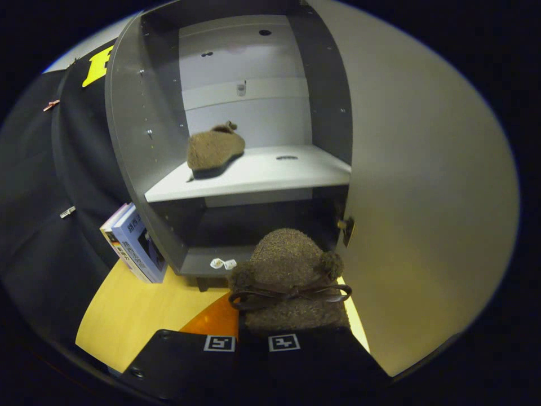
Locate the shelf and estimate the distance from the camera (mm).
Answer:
[272,172], 280 mm

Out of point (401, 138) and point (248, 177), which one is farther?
point (248, 177)

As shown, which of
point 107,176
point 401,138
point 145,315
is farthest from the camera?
point 107,176

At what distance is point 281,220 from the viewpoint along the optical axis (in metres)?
0.501

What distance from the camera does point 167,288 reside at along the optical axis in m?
0.425

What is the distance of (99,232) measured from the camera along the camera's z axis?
1.724 feet

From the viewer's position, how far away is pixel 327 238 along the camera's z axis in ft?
1.349

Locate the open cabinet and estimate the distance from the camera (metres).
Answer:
[137, 113], 0.207 metres

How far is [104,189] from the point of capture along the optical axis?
0.481 m

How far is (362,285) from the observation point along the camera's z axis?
25.1 centimetres

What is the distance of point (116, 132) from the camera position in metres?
0.167

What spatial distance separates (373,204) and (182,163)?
41.1 cm

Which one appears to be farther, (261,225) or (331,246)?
(261,225)

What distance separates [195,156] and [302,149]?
0.913 feet

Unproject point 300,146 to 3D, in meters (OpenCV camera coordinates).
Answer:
(0.085, -0.178, 0.482)

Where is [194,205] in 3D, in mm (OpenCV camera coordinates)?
(-207, 7, 473)

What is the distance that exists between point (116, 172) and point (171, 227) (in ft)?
1.317

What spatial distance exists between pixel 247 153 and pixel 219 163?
17.2 cm

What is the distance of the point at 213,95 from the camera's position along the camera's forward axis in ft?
1.303
